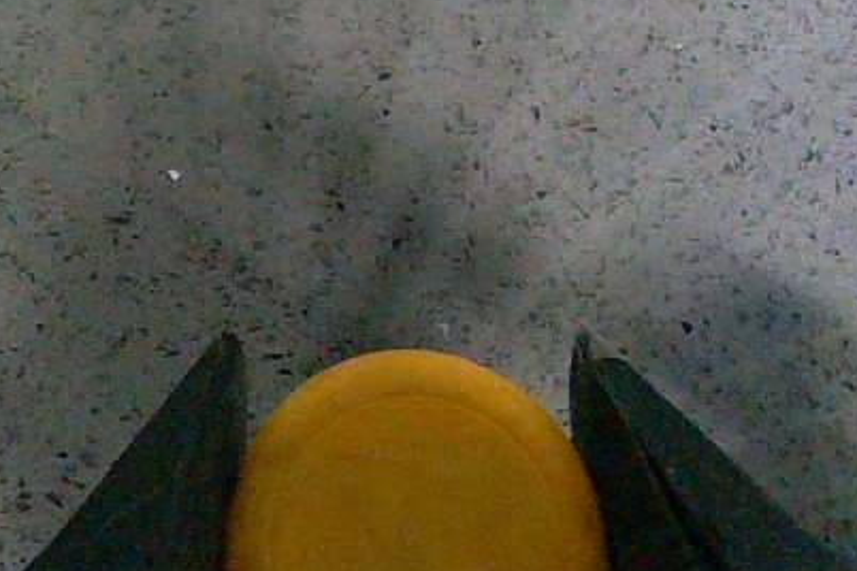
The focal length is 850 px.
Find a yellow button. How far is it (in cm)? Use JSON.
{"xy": [416, 531], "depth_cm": 8.1}
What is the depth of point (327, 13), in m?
0.21
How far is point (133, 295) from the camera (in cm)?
16.8
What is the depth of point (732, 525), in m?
0.07
